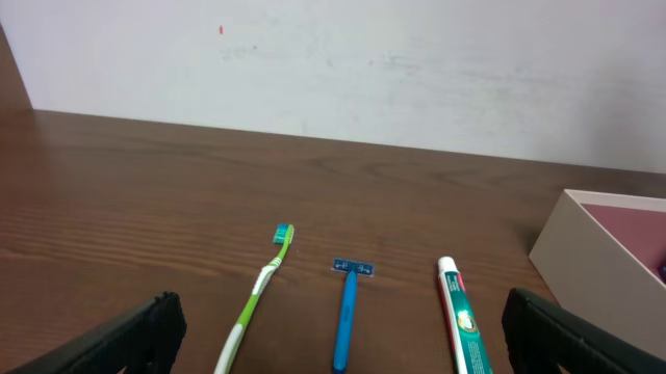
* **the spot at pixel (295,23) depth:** 523 millimetres.
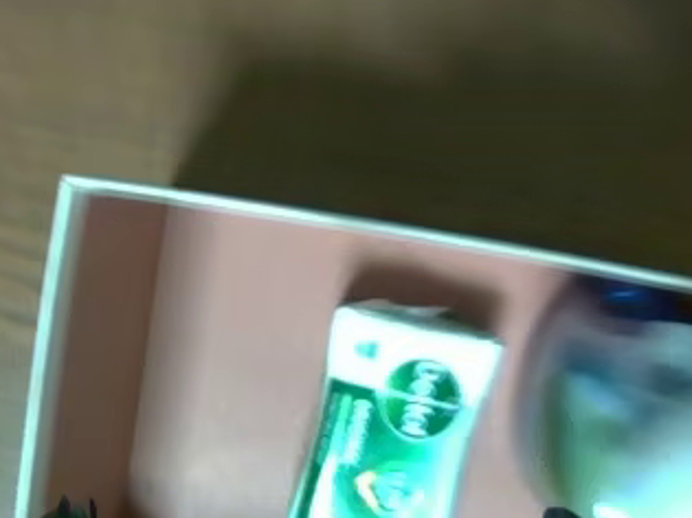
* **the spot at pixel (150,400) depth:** 272 millimetres.
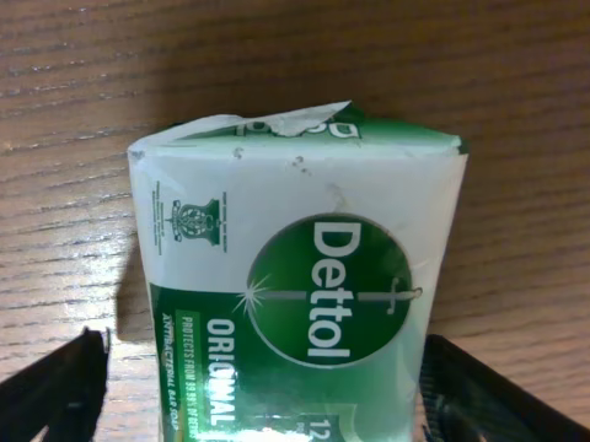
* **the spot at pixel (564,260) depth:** 100 millimetres.
